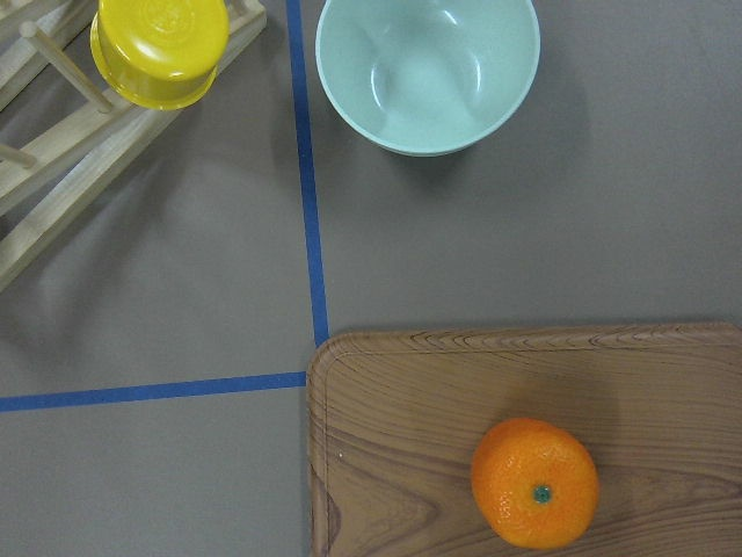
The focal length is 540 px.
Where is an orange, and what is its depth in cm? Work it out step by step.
Position in the image: (535, 476)
Edge pixels: (472, 483), (597, 483)
Span in the image = 597 - 472 = 125 px
Real span ≈ 6.8 cm
Depth = focal length · real span / span in the image = 540 · 6.8 / 125 = 29.4 cm
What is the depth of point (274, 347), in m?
0.367
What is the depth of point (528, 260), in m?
0.364
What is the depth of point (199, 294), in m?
0.374
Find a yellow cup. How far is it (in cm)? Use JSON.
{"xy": [158, 49], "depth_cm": 28.3}
